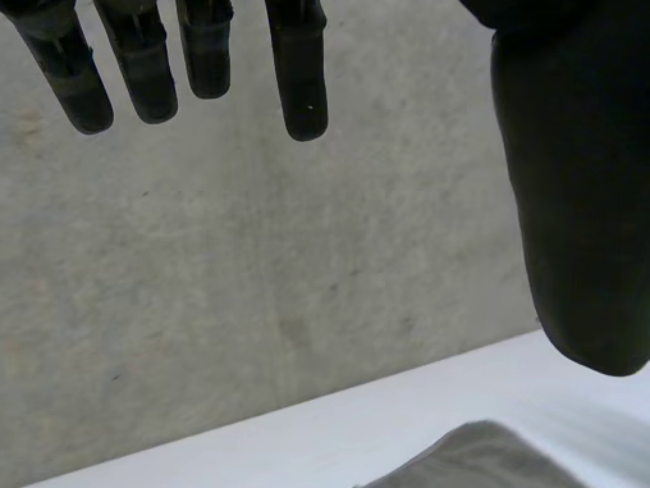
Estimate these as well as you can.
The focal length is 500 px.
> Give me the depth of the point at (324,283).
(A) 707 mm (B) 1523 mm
(A)
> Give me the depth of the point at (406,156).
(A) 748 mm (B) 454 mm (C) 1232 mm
(A)
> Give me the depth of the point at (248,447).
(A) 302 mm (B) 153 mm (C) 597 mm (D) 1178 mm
(C)
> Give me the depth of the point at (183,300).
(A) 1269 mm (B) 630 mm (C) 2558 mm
(B)
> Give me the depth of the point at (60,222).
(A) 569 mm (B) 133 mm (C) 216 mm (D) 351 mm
(A)
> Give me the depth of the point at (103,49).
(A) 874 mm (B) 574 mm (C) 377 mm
(B)
